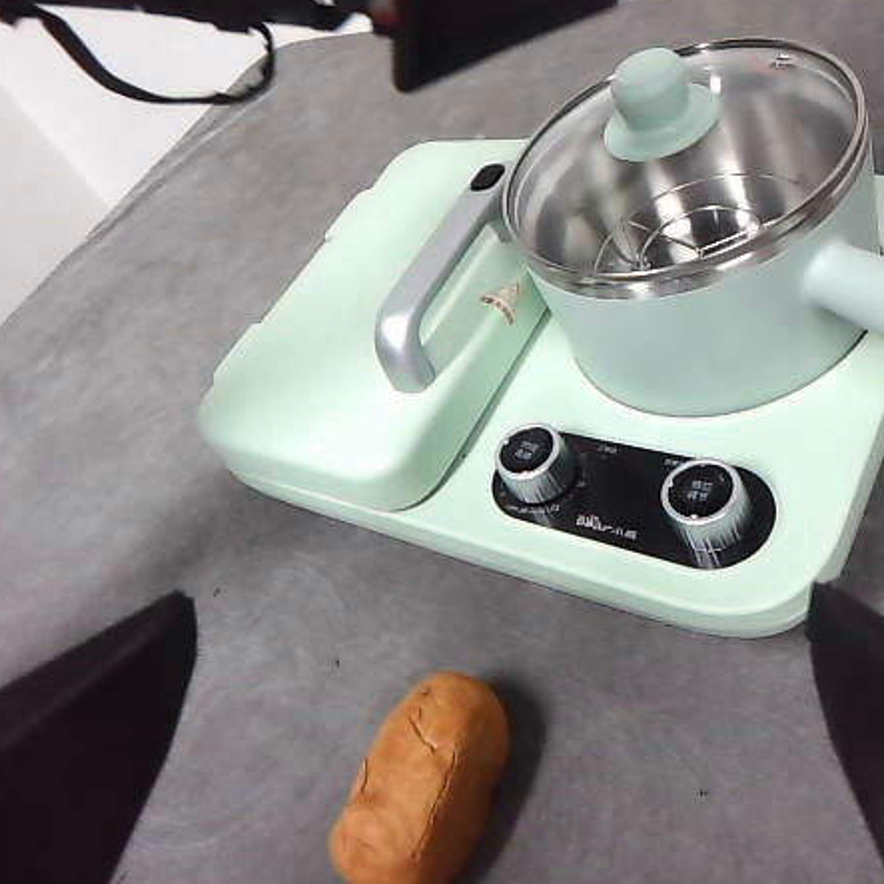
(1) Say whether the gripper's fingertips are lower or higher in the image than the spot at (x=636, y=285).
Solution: Lower
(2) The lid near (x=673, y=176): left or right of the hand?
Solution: Right
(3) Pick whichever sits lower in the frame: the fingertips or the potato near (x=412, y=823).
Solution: The potato near (x=412, y=823)
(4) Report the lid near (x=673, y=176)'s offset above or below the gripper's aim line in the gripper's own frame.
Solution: Up by 24 millimeters
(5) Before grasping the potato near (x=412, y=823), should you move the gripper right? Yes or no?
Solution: No
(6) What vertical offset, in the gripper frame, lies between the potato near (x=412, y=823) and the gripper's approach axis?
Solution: Down by 207 millimeters
